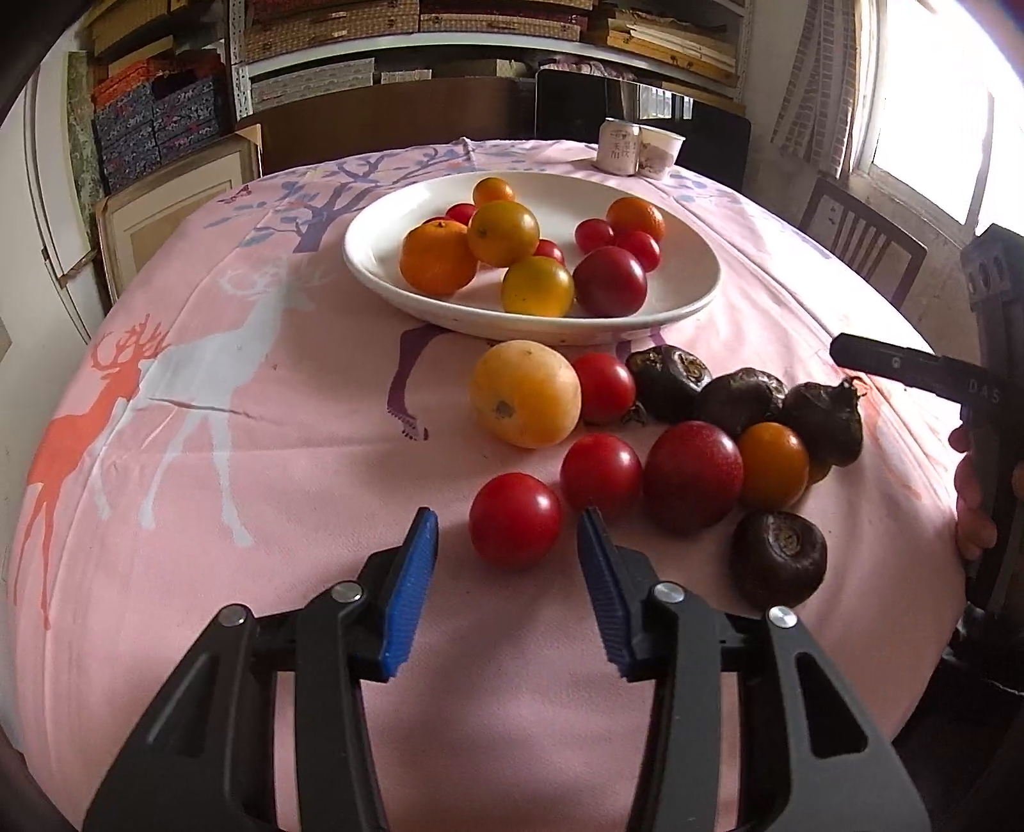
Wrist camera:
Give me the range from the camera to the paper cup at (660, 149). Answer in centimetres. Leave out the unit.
46.6
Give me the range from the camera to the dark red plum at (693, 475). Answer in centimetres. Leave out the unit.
12.1
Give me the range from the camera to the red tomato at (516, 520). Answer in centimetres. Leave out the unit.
11.4
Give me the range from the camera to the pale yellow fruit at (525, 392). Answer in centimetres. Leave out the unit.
13.7
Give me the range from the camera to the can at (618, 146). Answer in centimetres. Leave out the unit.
46.8
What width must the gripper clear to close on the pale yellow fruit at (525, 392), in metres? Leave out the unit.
0.042
